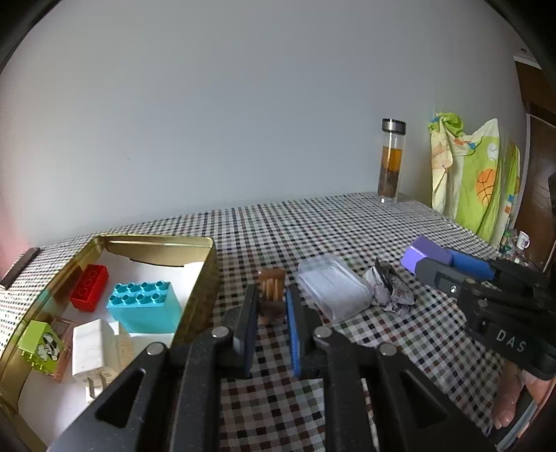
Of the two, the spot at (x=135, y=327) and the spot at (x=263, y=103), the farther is the spot at (x=263, y=103).
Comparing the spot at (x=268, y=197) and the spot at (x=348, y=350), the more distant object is the spot at (x=268, y=197).
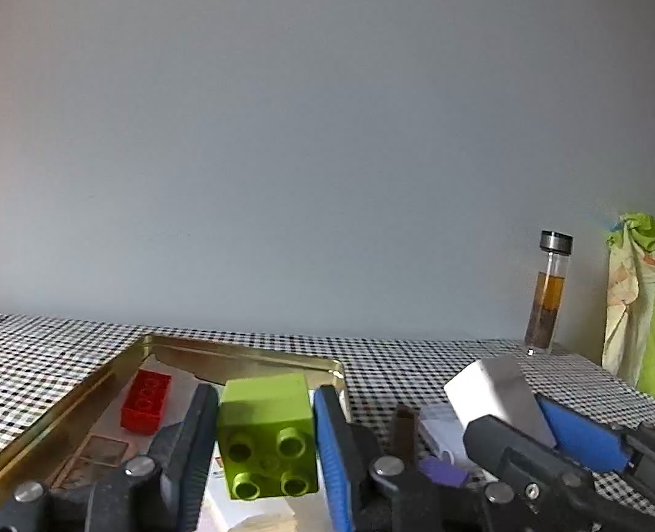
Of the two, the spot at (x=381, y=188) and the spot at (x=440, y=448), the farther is the spot at (x=381, y=188).
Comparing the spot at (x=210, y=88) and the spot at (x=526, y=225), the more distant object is the spot at (x=526, y=225).
